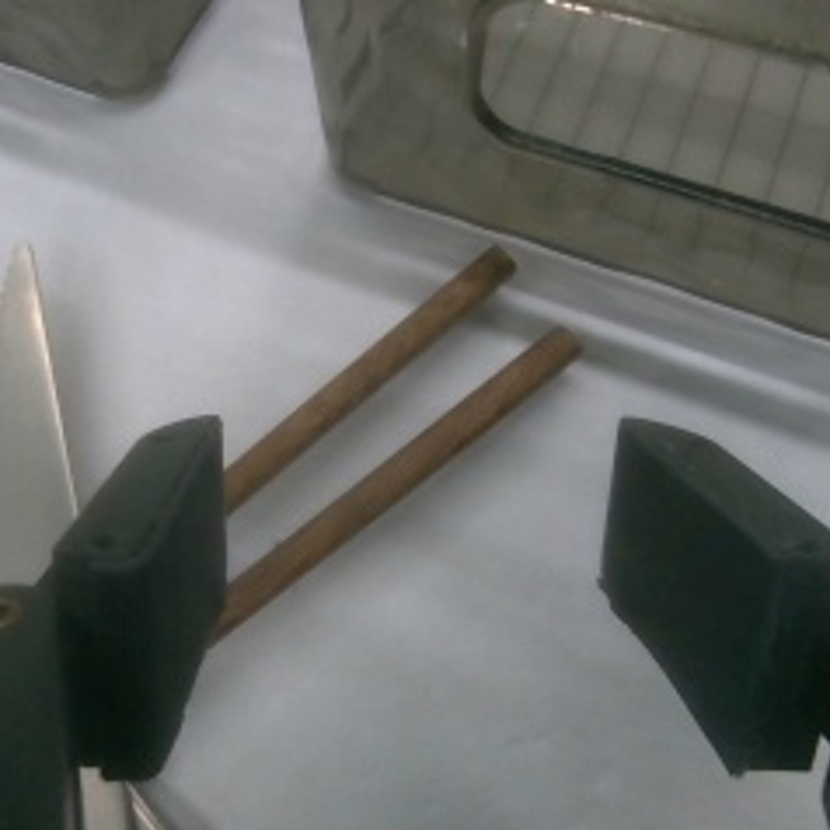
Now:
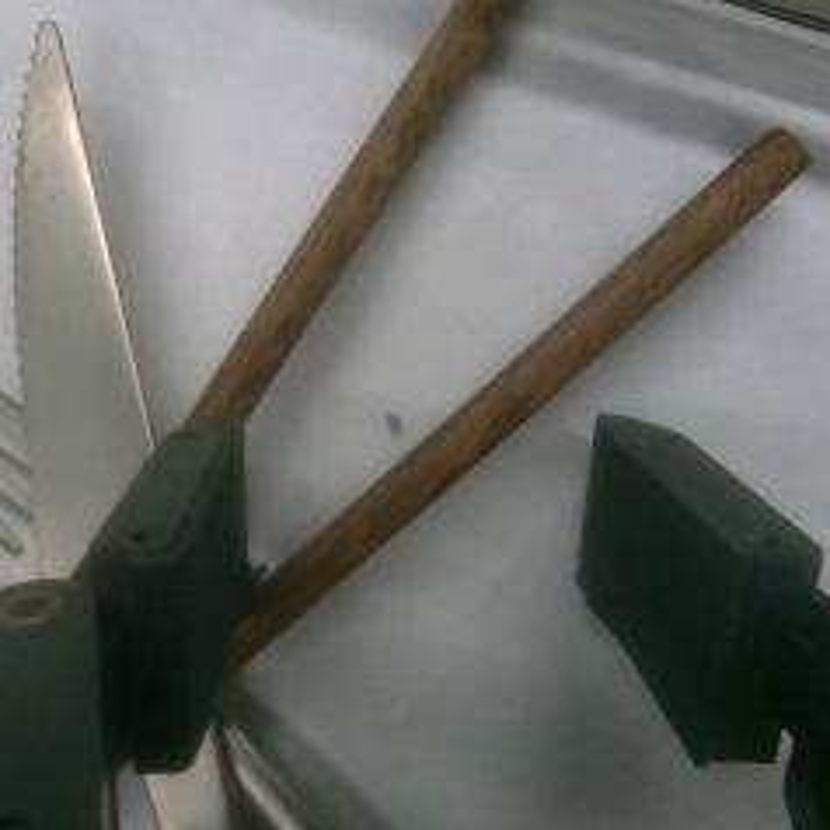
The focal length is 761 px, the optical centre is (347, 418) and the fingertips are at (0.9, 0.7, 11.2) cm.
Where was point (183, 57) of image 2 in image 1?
[127, 265]
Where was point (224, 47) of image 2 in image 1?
[161, 259]
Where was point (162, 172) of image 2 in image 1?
[106, 352]
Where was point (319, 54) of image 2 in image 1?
[233, 266]
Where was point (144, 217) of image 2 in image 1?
[91, 387]
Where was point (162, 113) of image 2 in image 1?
[107, 304]
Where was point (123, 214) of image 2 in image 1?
[74, 385]
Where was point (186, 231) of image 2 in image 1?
[120, 398]
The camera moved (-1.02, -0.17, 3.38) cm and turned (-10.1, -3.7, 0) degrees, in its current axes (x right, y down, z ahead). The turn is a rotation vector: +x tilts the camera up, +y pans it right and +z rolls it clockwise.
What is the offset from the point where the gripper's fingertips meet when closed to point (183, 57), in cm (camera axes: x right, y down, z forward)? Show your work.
Same point in image 1: (127, 265)
Lens distortion: small
Without the rotation = (127, 265) rotated by (10.1, 3.7, 0) degrees = (169, 123)
Shift in y = 123 - 57 = 66 px
Pixels from centre = 123 - 418 = -295 px
Depth = (focal length * move down - pixels from centre * move ahead) / shift = (761 * (-0.17) - (-295) * 3.38) / 66 = (-129.37 - (-997.1)) / 66 = 867.73 / 66 = 13.1 cm
Right of the camera = (x - centre x) * depth / focal length = (183 - 347) * 13.1 / 761 = -2.8 cm
Down from the camera = (y - centre y) * depth / focal length = (57 - 418) * 13.1 / 761 = -6.2 cm
Offset = (right, down, depth) - fingertips = (-2.8, -6.2, 13.1) - (0.9, 0.7, 11.2) = (-3.7, -6.9, 1.9) cm
If I closed now, would that point be between the fingertips? no
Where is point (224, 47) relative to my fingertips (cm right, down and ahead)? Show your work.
Same point in image 1: (161, 259)
Lens distortion: small
Without the rotation = (161, 259) rotated by (10.1, 3.7, 0) degrees = (204, 115)
Shift in y = 115 - 47 = 68 px
Pixels from centre = 115 - 418 = -303 px
Depth = (focal length * move down - pixels from centre * move ahead) / shift = (761 * (-0.17) - (-303) * 3.38) / 68 = (-129.37 - (-1024.14)) / 68 = 894.77 / 68 = 13.2 cm
Right of the camera = (x - centre x) * depth / focal length = (224 - 347) * 13.2 / 761 = -2.1 cm
Down from the camera = (y - centre y) * depth / focal length = (47 - 418) * 13.2 / 761 = -6.4 cm
Offset = (right, down, depth) - fingertips = (-2.1, -6.4, 13.2) - (0.9, 0.7, 11.2) = (-3.0, -7.1, 2.0) cm
If I closed now, would that point be between the fingertips? no
